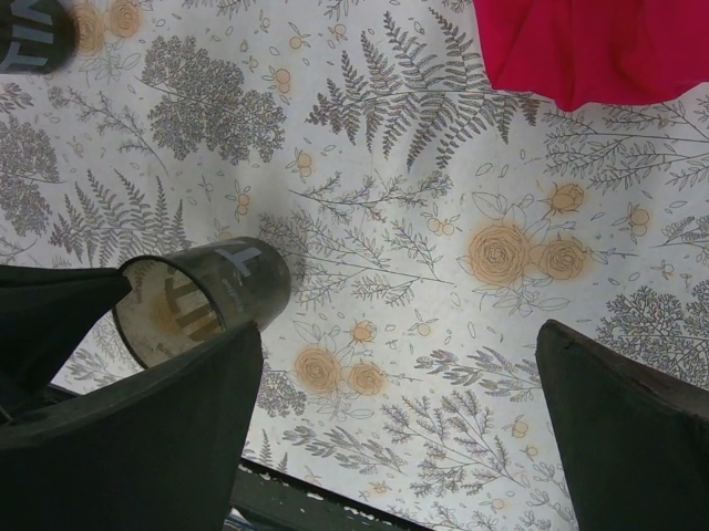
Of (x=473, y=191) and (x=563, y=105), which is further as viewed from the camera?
(x=473, y=191)

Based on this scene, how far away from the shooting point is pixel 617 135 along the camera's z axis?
0.272 metres

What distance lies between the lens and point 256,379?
5.82 inches

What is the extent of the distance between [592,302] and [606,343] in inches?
1.16

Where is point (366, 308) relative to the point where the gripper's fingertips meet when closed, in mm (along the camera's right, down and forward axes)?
(-4, 12, 212)

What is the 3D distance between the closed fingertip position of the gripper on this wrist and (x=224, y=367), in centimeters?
5.4

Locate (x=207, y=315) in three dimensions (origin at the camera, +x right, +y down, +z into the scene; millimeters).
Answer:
(-101, 35, 343)

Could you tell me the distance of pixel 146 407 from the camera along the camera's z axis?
87 mm

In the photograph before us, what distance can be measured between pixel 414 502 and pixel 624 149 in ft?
1.002

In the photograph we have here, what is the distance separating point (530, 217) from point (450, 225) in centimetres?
5.3

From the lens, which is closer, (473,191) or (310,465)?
(473,191)

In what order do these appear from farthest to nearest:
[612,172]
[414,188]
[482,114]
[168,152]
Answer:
[168,152] → [414,188] → [482,114] → [612,172]

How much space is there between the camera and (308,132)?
0.347 metres

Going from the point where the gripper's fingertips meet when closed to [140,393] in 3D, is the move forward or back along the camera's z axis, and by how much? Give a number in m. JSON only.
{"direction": "back", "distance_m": 0.057}

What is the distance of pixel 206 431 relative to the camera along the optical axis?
110mm

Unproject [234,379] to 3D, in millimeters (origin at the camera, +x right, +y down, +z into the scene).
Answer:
(-31, 30, 127)

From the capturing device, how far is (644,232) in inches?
10.94

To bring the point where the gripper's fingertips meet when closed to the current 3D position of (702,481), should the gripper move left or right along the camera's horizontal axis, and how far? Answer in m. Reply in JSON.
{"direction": "right", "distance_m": 0.035}

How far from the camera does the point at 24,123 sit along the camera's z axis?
44.6 centimetres

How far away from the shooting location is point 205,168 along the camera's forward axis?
1.266 feet

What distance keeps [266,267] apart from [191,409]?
0.822 ft

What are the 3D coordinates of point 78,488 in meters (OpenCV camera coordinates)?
(-0.038, 0.031, 0.069)

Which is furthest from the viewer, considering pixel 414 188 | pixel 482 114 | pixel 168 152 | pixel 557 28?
pixel 168 152

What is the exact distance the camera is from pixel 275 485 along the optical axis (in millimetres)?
431

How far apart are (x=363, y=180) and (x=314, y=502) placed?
28.2cm

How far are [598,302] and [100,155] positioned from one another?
40.8 cm
